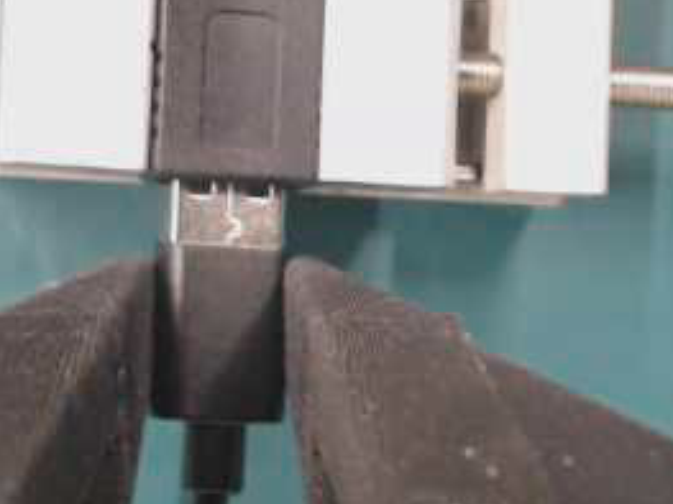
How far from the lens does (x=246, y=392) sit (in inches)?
6.32

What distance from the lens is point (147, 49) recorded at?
0.148m

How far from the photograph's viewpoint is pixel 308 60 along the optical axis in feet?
0.507

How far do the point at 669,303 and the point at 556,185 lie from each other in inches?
1.29

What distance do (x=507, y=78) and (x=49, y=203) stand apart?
46mm

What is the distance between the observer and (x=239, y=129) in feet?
0.532

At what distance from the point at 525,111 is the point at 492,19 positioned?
11 mm

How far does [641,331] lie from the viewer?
17.5cm

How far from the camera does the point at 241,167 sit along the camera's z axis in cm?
16.2

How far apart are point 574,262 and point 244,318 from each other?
0.036 metres

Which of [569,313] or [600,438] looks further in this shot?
[569,313]

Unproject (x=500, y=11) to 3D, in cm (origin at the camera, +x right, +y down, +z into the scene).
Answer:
(1.5, -2.2, 15.2)

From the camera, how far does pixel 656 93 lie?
0.154 metres

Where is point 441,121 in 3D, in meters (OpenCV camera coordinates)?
(0.009, -0.011, 0.147)

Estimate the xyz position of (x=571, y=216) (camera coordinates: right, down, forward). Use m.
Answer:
(0.024, -0.004, 0.174)

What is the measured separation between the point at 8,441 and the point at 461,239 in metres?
0.084

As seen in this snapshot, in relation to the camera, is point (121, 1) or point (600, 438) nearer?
point (600, 438)

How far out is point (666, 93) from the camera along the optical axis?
0.154 meters

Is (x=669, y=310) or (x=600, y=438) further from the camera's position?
(x=669, y=310)

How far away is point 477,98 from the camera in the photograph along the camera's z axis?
153 mm
